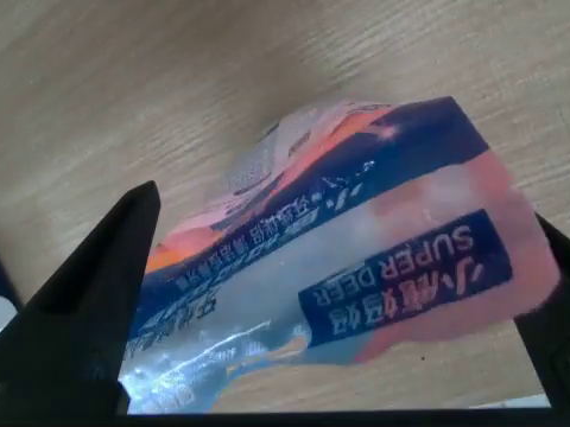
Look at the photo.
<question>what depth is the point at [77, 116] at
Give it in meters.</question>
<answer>about 0.296 meters</answer>
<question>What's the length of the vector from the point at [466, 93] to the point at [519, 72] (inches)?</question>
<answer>about 1.1 inches</answer>
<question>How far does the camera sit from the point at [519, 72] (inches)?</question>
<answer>about 8.4 inches</answer>
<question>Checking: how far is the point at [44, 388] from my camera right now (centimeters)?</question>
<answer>about 6.3 centimeters</answer>
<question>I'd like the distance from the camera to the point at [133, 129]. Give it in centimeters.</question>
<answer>about 28.3 centimeters</answer>
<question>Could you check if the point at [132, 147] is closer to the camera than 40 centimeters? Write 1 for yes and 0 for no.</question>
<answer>1</answer>
